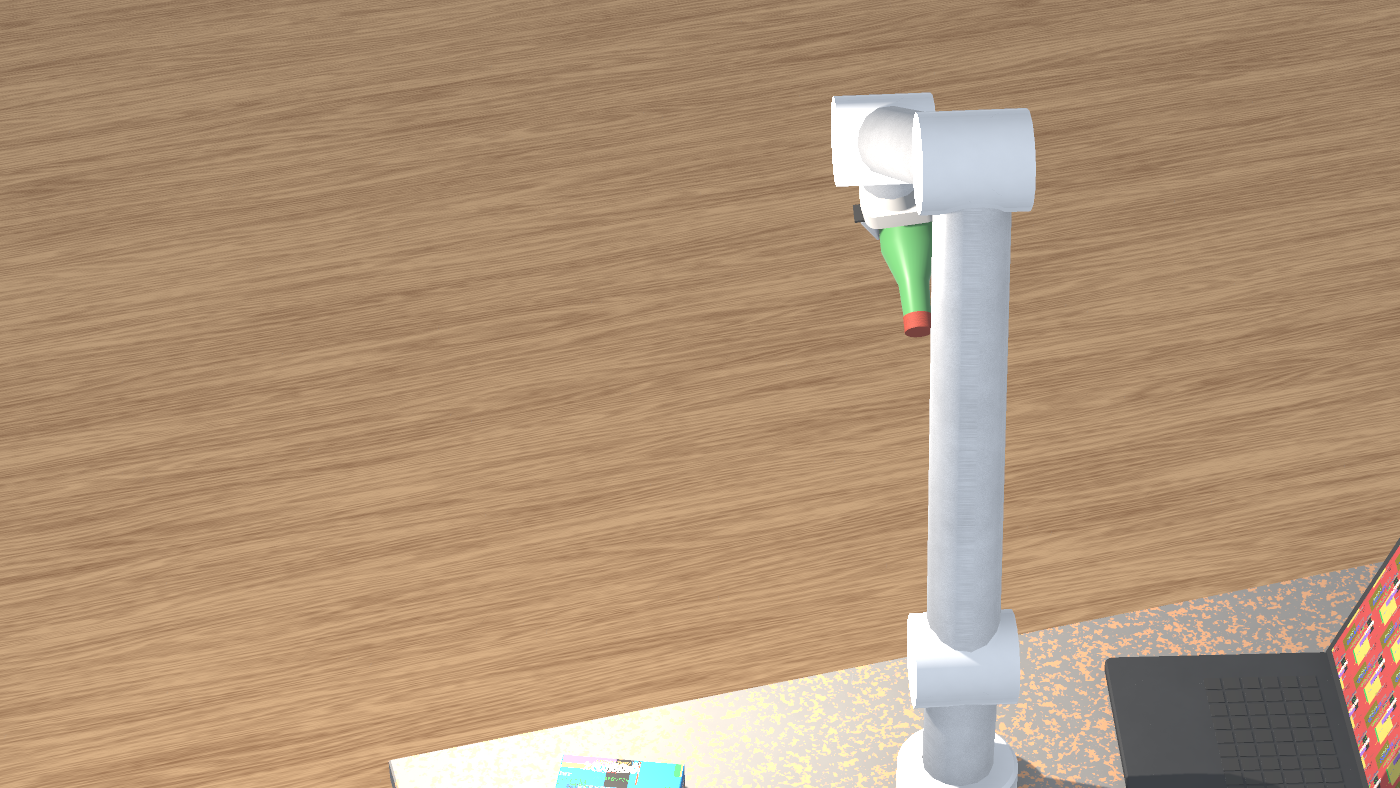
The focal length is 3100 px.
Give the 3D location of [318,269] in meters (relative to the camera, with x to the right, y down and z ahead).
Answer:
(-0.623, -0.203, 5.055)

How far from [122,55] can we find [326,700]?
178.9 centimetres

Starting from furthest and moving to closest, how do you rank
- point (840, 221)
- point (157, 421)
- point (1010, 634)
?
point (840, 221)
point (157, 421)
point (1010, 634)

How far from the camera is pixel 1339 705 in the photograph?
303.8 centimetres

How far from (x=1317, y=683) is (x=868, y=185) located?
26.11 inches

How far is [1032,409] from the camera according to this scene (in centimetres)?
473.1

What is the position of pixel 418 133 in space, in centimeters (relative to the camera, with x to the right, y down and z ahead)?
(-48.9, -45.2, 537.8)

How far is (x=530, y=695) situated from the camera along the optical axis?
4.240 m

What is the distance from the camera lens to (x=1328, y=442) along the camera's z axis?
4657 millimetres

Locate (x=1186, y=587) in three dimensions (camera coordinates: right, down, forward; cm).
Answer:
(69.1, 27.5, 439.9)

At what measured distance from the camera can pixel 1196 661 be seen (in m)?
3.092

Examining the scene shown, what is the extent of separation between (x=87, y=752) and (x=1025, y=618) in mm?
1305

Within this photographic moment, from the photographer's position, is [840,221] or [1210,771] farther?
[840,221]

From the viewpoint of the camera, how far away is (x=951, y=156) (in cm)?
259.4

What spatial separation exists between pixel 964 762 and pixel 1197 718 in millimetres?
268

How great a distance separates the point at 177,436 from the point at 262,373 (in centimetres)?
19.3

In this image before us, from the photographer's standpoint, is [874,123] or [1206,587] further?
[1206,587]

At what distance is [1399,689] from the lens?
9.609 feet

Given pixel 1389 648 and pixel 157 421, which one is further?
pixel 157 421

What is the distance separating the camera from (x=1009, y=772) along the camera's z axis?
9.640 feet

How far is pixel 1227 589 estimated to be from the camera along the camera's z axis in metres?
4.394

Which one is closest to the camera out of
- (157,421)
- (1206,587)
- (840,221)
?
(1206,587)

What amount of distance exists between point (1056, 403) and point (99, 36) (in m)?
1.993
